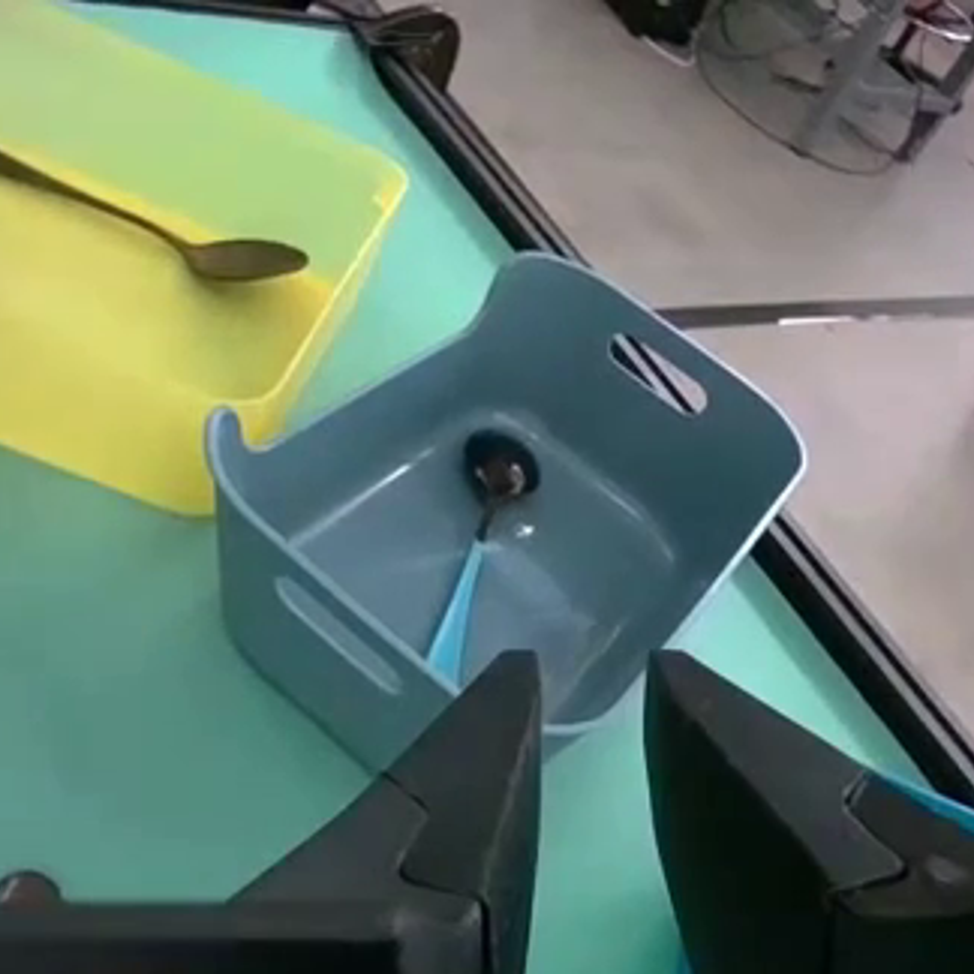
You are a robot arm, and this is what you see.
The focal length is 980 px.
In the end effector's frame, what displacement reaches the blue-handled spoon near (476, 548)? 2.9 centimeters to the left / 8.4 centimeters down / 26.0 centimeters forward
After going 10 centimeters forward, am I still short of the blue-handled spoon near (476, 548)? yes
